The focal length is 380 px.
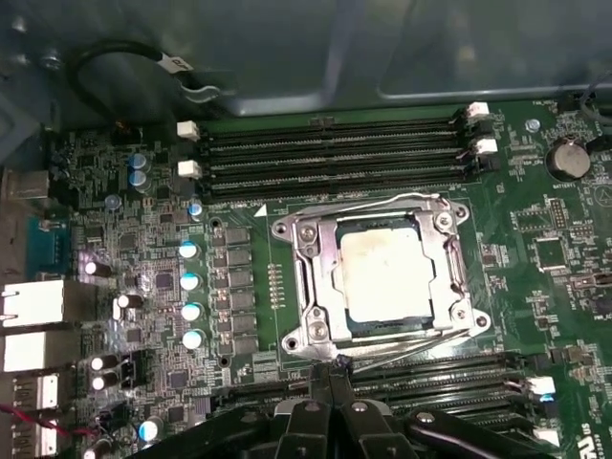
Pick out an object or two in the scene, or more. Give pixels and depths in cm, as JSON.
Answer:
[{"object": "cpu", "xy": [384, 273], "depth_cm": 18.3}]

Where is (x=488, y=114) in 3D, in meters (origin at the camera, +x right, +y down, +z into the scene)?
(0.095, -0.062, 0.194)

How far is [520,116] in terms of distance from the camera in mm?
215

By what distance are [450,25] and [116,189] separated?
0.567 feet

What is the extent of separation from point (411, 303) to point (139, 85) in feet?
0.531

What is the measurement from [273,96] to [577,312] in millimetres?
193

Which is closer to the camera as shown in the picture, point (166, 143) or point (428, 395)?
point (428, 395)

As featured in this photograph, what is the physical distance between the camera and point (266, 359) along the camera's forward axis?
0.179 meters

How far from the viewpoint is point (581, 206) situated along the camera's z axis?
207mm

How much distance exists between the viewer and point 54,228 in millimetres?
182

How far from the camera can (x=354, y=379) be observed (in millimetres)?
176

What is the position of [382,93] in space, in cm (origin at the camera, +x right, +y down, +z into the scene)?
(4.1, -7.5, 20.0)

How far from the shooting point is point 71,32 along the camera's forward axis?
137mm

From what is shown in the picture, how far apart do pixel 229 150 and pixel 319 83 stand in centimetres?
5.7

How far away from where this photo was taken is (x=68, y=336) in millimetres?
164

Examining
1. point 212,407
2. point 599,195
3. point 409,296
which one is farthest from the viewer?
point 599,195

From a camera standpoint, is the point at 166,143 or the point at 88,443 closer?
the point at 88,443

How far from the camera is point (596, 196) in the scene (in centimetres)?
20.8
